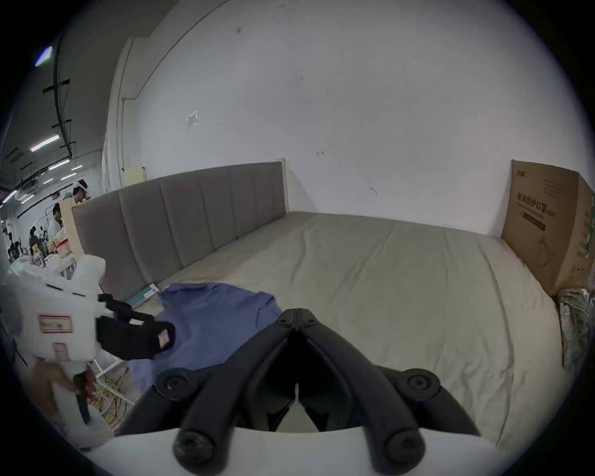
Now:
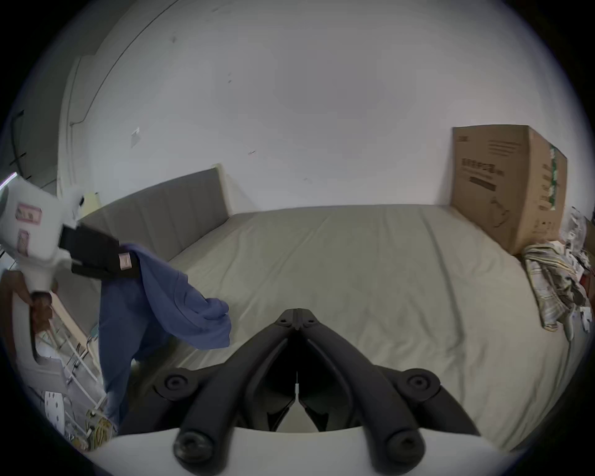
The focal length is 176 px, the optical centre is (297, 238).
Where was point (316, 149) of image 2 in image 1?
[387, 160]
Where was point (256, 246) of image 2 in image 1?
[324, 248]
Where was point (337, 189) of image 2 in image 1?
[402, 204]
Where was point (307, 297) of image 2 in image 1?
[388, 311]
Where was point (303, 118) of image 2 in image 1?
[378, 127]
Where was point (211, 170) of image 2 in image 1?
[275, 163]
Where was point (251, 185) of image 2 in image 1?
[314, 184]
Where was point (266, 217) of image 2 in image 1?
[328, 220]
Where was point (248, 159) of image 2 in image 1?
[315, 158]
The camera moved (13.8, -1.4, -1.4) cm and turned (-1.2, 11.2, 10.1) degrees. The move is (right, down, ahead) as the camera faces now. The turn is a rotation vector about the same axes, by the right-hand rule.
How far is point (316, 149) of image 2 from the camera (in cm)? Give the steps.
Same point in image 1: (387, 160)
Lens distortion: too large to triangulate
Depth by eye ≈ 91.0 cm
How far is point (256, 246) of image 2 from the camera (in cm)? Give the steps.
Same point in image 1: (324, 248)
Lens distortion: small
Corrected for the turn = (324, 248) rotated by (1.2, -11.2, -10.1) degrees = (291, 242)
Disparity in x = 291 − 256 = 35 px
Pixels from centre = 291 − 297 = -6 px
Depth = (focal length × move right − pixels from centre × move ahead) / disparity = (176 × 13.8 − (-6) × (-1.4)) / 35 = (2428.8 − 8.4) / 35 = 2420.4 / 35 = 69.2 cm
